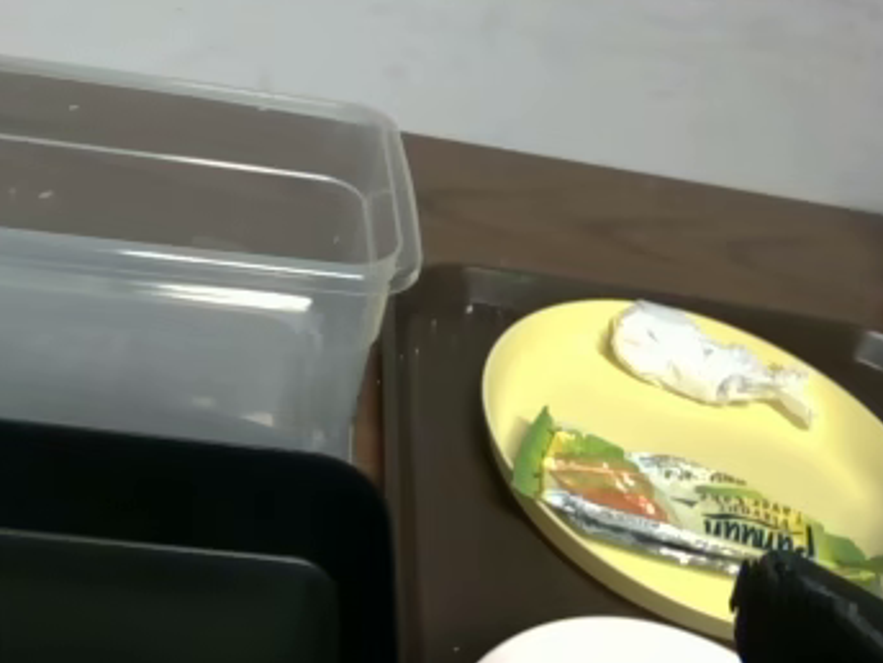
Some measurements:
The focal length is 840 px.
Scanning this image right to left, as in Arabic, would you reach the green-and-orange wrapper after or before the centre? Answer: Before.
Could a small leftward step, from the camera's view, help line the gripper up with the green-and-orange wrapper? Answer: No.
